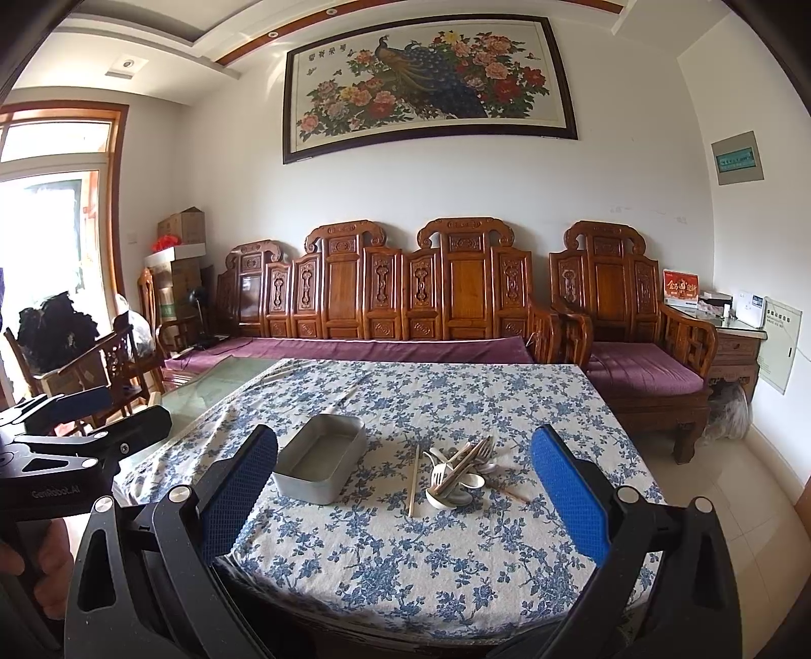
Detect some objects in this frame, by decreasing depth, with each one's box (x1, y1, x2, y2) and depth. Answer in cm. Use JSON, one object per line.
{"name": "cardboard box", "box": [157, 207, 206, 244], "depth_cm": 184.5}
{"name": "cardboard box", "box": [144, 243, 206, 269], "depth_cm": 179.7}
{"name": "cardboard box", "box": [150, 258, 201, 322], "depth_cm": 172.2}
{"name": "wooden sofa", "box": [215, 217, 561, 363], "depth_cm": 161.3}
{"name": "clear plastic bag", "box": [116, 294, 156, 357], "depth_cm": 155.3}
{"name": "wooden armchair", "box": [550, 221, 717, 463], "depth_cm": 107.5}
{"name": "gray rectangular tray", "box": [273, 414, 367, 505], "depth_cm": 55.5}
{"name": "wooden chopstick", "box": [428, 440, 485, 498], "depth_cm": 49.2}

